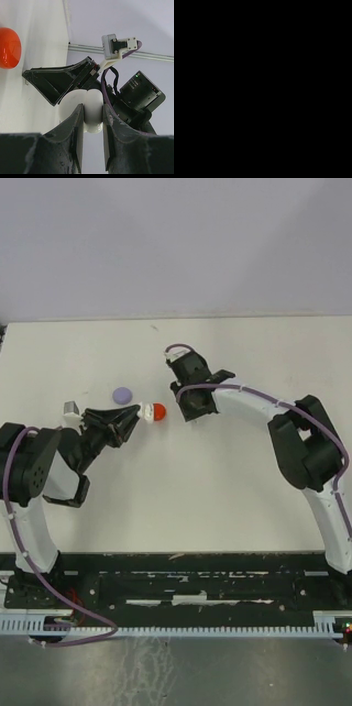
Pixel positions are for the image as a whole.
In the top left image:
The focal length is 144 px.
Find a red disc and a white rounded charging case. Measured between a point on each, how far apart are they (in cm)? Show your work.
Red disc: pixel (5, 48), depth ≈ 15.8 cm
White rounded charging case: pixel (72, 106), depth ≈ 15.5 cm
Offset across the image ≈ 10.0 cm
Depth offset = 15.8 − 15.5 = 0.3 cm
Distance = √(offset across the image² + depth offset²) = √(10.0² + 0.3²) = 10.0 cm
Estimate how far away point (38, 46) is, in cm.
32.3
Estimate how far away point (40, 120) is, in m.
0.40
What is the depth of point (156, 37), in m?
0.75
